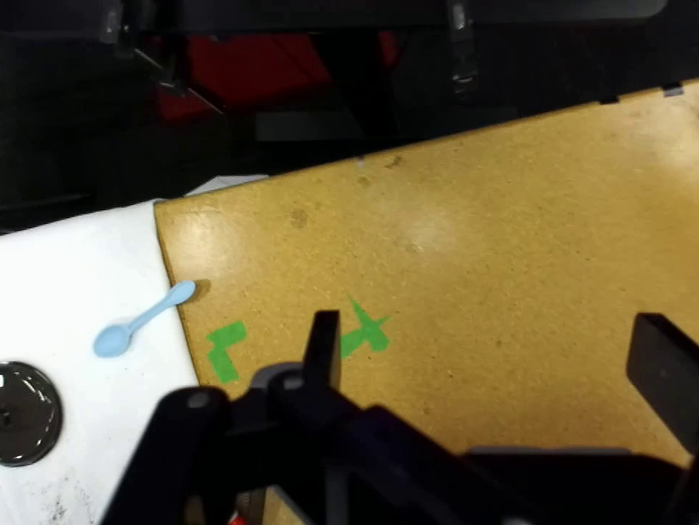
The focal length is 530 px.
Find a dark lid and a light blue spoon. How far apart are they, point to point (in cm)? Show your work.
Dark lid: at (13, 413), depth ~ 60.3 cm
Light blue spoon: at (141, 321), depth ~ 59.1 cm
Difference across the image ~ 18.3 cm
Depth difference = 60.3 - 59.1 = 1.2 cm
Straight-line distance = sqrt(difference across the image**2 + depth difference**2) = sqrt(18.3**2 + 1.2**2) = 18.3 cm
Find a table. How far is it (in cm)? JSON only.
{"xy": [505, 219], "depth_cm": 55.3}
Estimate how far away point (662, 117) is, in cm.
53.3
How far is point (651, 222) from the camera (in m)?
0.539
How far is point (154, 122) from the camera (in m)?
1.285
